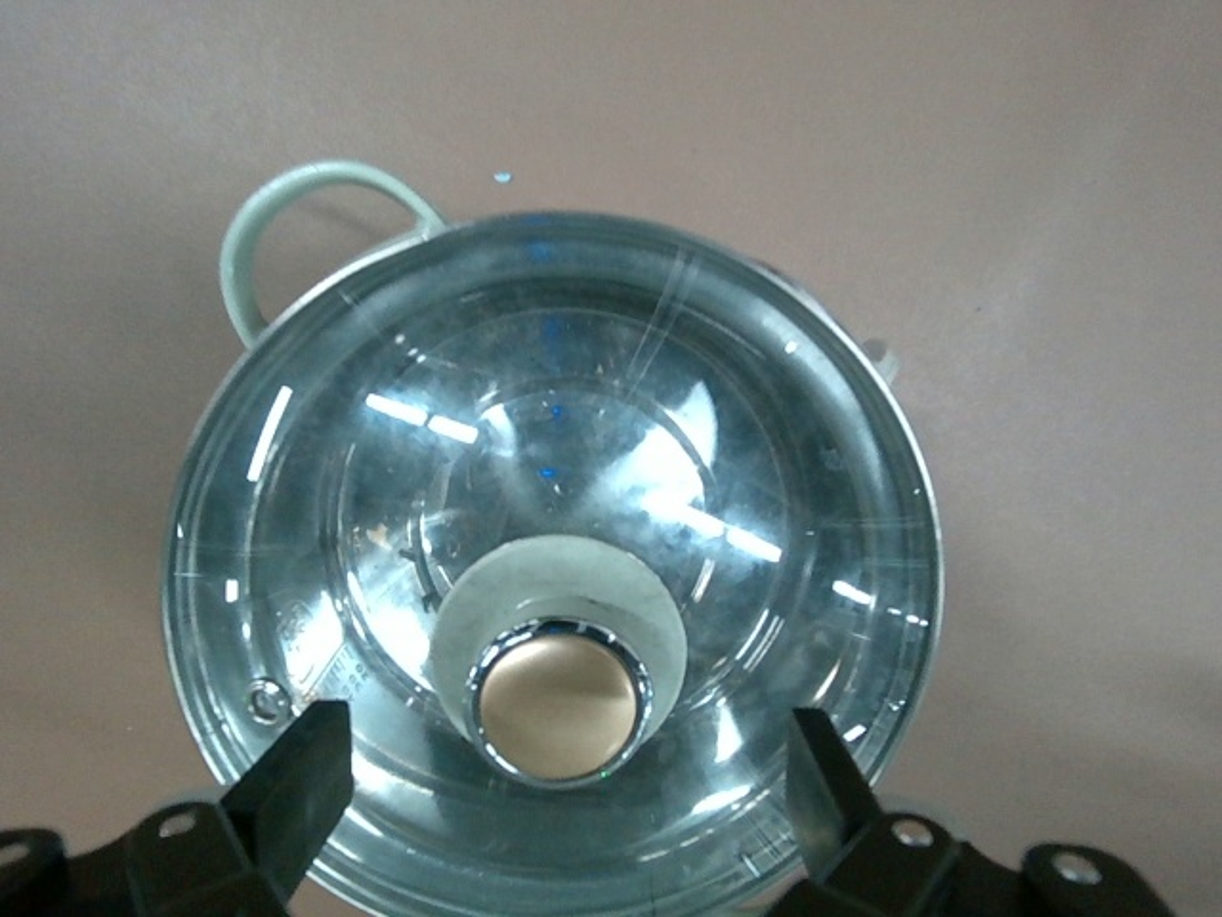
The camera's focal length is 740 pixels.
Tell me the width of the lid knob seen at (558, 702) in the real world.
About 3.6 cm across.
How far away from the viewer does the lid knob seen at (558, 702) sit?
It's about 17.1 cm away.
